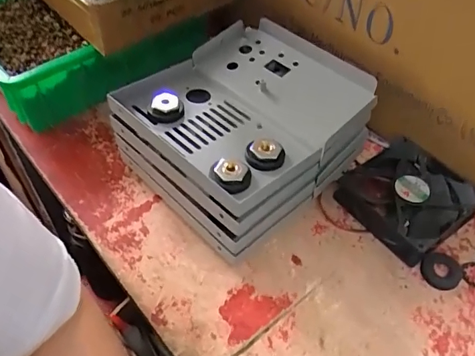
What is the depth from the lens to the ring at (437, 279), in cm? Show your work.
Edges: (420, 270), (462, 270)
Real span across the view ≈ 3.4 cm
Span in pixels = 462 - 420 = 42 px
Focal length ≈ 460 px
Distance from the camera = focal length · real span / span in pixels = 460 · 3.4 / 42 = 37.2 cm
